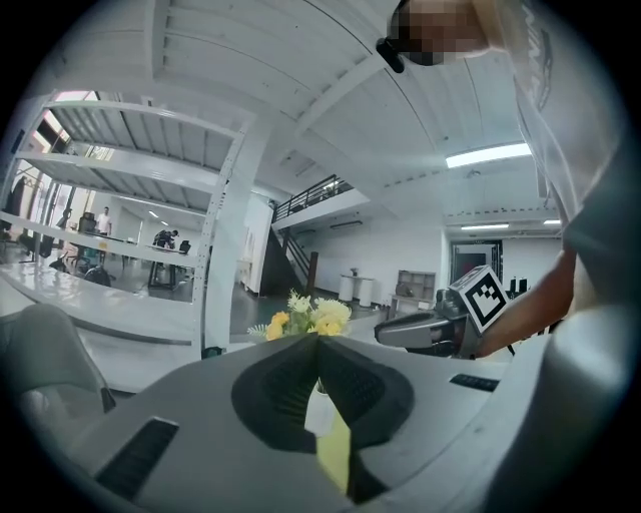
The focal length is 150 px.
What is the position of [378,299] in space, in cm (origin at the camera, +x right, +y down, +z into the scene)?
(153.9, 117.2, 385.6)

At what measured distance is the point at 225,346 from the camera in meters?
1.15

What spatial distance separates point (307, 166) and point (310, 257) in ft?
15.88

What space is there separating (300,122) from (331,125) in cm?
40.1

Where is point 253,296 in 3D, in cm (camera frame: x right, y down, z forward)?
(-153.3, 92.2, 322.4)

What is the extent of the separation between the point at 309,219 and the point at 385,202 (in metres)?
2.58

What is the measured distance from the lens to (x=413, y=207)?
3.36 metres

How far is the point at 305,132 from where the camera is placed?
171.3 cm

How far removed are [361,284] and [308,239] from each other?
10.451ft

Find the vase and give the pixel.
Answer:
(318, 407)

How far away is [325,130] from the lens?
1.73 m

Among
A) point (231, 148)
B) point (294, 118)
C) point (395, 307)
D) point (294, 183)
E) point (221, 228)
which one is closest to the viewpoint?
point (231, 148)

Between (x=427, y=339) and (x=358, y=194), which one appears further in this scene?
(x=358, y=194)

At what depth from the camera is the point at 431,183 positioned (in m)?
2.34

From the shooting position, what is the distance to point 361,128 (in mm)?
1610

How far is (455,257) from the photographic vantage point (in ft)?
15.51

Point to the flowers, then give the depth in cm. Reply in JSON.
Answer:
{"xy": [306, 319], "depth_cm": 27.5}

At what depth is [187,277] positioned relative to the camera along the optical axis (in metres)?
3.60

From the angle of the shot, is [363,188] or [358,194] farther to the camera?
[358,194]
